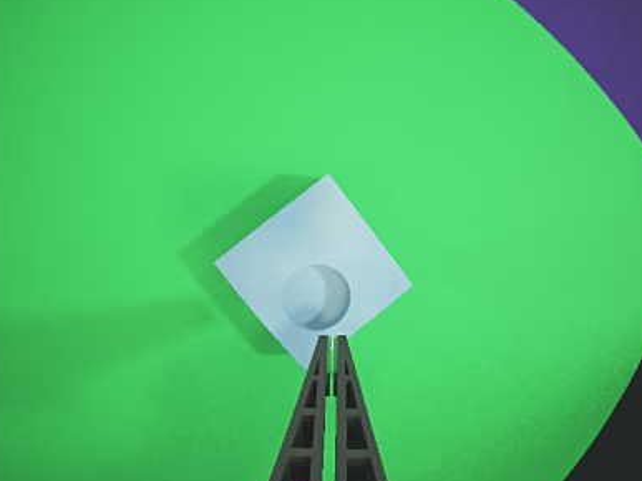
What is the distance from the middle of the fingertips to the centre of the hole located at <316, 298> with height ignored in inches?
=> 0.5
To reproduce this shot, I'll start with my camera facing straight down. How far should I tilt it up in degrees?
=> 7
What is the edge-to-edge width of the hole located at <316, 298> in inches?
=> 1.4
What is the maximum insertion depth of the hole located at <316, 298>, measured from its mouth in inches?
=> 0.4
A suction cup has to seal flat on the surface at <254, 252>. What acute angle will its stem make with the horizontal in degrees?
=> 90
